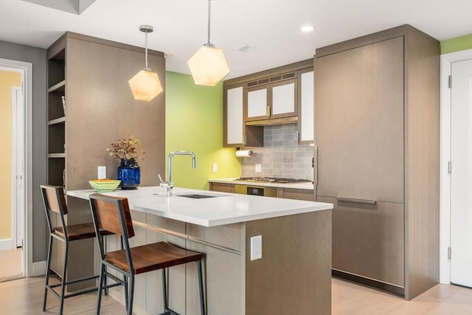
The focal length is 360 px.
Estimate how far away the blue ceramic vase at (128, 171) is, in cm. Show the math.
Opposite edges: (131, 158), (131, 189)
Real size ≈ 29.5 cm
Apparent size = 189 - 158 = 31 px
Distance from the camera = focal length · real size / apparent size = 360 · 29.5 / 31 = 342.6 cm
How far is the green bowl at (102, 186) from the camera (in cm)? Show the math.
Opposite edges: (88, 182), (120, 182)
Real size ≈ 27.9 cm
Apparent size = 120 - 88 = 32 px
Distance from the camera = focal length · real size / apparent size = 360 · 27.9 / 32 = 313.9 cm
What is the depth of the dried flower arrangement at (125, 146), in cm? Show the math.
Opposite edges: (106, 150), (144, 151)
Real size ≈ 36.5 cm
Apparent size = √((144 - 106)² + (151 - 150)²) = 38 px
Distance from the camera = focal length · real size / apparent size = 360 · 36.5 / 38 = 345.8 cm
